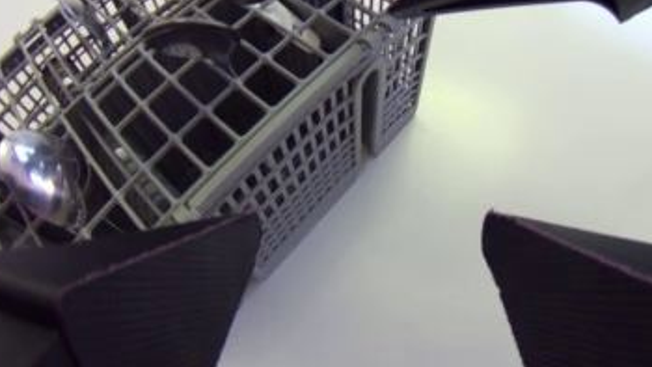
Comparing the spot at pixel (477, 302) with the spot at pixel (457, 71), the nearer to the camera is the spot at pixel (477, 302).
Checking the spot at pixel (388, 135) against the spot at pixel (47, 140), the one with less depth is the spot at pixel (47, 140).
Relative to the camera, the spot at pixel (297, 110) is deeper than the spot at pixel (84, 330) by 4 inches.
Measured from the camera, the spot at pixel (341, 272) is 9 inches away.
